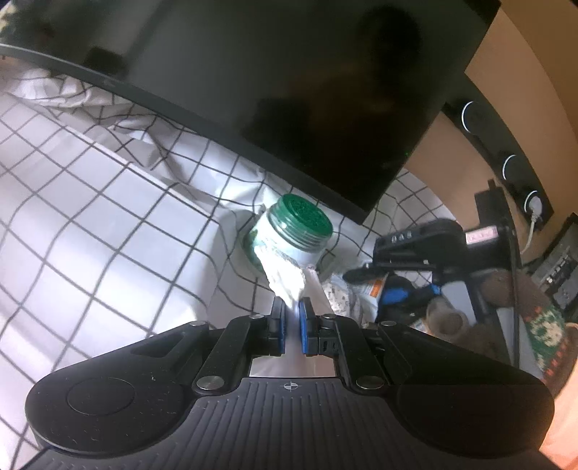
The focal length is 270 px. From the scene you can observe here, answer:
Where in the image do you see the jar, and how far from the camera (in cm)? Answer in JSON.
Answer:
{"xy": [289, 231], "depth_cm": 24.6}

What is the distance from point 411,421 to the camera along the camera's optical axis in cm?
4.3

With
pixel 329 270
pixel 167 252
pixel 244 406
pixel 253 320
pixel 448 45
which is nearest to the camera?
pixel 244 406

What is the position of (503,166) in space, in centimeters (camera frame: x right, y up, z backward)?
(39.0, 13.1, -36.9)

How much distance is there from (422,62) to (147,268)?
32.5 cm

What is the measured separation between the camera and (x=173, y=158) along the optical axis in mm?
314

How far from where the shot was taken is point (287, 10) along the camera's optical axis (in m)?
0.20

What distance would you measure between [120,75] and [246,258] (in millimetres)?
251

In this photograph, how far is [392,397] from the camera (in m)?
0.05

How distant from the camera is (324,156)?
27.2 cm

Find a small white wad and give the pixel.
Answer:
[285, 282]

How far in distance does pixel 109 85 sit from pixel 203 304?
26.1 centimetres

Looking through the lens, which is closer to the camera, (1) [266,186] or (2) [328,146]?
(2) [328,146]

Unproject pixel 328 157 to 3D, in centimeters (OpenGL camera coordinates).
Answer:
(3.9, 8.4, -27.2)

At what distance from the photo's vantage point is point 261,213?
32.8cm

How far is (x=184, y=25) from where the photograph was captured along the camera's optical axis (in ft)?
0.64

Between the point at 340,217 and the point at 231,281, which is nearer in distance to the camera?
the point at 231,281

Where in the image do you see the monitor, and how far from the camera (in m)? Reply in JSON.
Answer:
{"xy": [289, 90], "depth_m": 0.240}

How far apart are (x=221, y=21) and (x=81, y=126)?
18.3 cm

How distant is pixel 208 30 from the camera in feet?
0.66
